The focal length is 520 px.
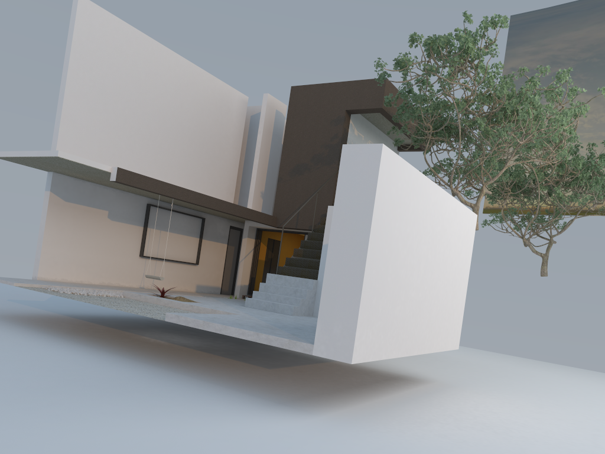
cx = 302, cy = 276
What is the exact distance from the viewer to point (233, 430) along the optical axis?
15.6 feet

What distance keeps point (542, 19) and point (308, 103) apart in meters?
14.8

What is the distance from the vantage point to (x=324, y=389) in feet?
23.6

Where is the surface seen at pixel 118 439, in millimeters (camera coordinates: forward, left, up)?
(4102, 1447, -1283)

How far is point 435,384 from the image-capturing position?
8935 millimetres

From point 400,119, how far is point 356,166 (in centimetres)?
699

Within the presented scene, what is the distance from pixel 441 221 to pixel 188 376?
4.11 m

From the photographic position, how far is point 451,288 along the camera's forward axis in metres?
8.26

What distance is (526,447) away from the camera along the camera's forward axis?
5623 millimetres

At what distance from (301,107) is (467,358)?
7.94 metres

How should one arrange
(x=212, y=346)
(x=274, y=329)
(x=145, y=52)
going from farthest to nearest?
(x=145, y=52) > (x=212, y=346) > (x=274, y=329)

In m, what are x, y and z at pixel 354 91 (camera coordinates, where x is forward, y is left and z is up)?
(12.84, -1.27, 4.55)

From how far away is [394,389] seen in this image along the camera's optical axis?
7.91 metres

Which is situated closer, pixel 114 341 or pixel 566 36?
pixel 114 341

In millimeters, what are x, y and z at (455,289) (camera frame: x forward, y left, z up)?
(8470, -2480, -221)

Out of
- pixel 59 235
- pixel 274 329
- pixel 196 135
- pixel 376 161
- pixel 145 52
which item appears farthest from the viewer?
pixel 196 135

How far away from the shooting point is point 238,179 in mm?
16001

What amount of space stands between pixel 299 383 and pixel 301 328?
2.52ft

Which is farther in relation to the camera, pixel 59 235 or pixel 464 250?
pixel 59 235

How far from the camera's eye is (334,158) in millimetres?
12979

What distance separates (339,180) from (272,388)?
9.23 ft

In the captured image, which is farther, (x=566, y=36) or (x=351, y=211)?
(x=566, y=36)

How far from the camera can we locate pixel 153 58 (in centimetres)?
1220
